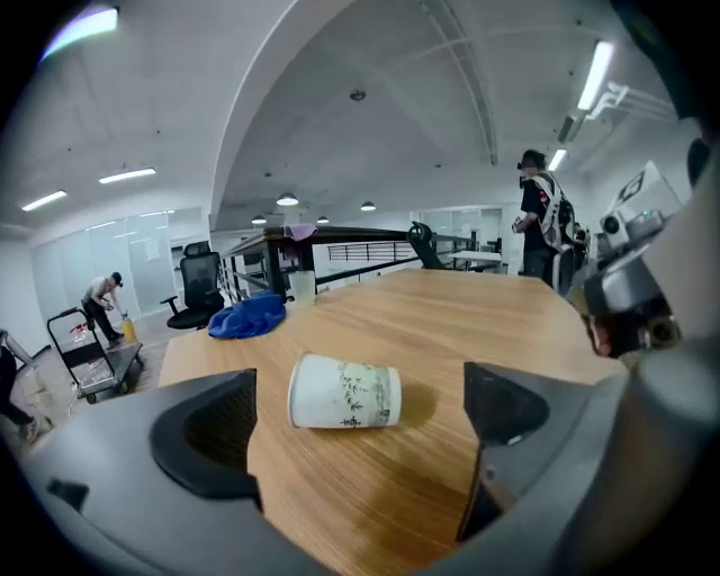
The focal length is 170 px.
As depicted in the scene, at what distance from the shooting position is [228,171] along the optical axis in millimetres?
1737

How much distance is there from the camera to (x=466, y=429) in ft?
0.380

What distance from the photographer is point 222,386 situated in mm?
74

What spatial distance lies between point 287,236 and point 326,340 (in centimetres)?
46.6

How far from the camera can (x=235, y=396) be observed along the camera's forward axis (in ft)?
0.259

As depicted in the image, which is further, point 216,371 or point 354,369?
point 216,371

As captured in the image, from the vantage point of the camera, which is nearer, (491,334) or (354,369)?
(354,369)

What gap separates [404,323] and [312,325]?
0.202m

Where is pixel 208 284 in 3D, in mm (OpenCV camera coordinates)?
(-1690, -25, 1481)

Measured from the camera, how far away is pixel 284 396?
0.173 m

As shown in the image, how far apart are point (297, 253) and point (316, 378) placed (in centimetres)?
64.6

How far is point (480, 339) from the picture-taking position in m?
0.257

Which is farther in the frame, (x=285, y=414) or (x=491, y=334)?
(x=491, y=334)

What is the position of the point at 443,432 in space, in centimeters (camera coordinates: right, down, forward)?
(7.4, 13.4, 11.8)

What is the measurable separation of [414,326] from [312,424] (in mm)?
264

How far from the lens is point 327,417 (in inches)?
4.47

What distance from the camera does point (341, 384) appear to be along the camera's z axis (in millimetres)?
124
